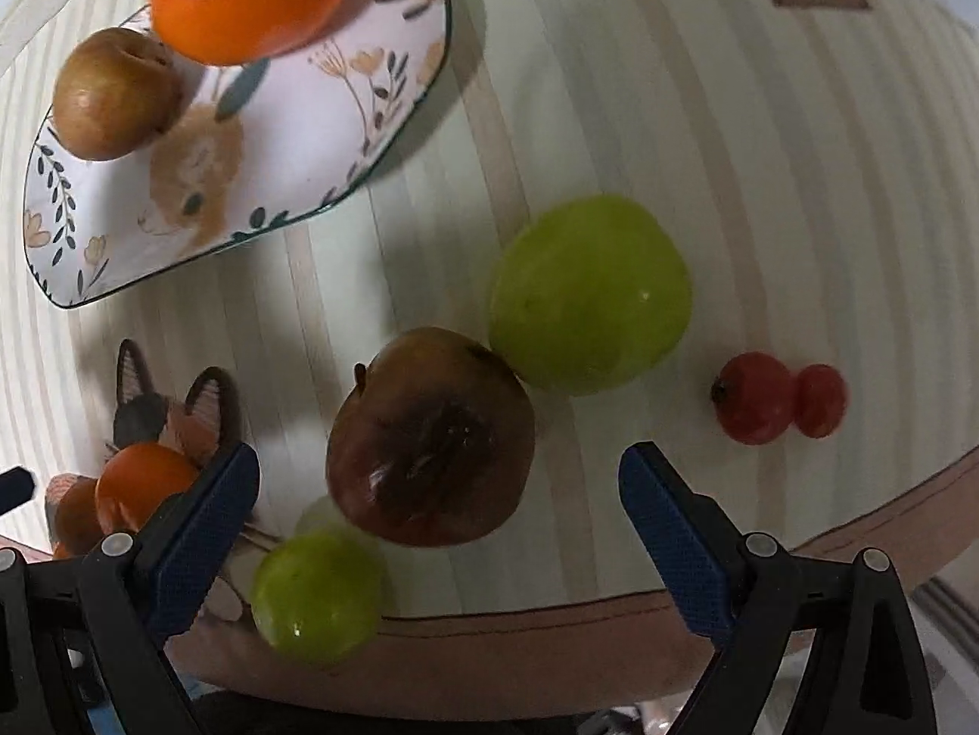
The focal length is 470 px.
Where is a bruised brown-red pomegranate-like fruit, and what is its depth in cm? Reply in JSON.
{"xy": [430, 437], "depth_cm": 11.2}
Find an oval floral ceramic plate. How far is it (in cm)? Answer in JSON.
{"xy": [319, 134], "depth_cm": 17.0}
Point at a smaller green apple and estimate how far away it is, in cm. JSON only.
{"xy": [319, 595], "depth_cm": 14.2}
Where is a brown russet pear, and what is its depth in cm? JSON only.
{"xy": [114, 97], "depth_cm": 14.6}
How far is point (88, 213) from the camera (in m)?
0.209
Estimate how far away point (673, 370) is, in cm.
15.0
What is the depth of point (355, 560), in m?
0.157
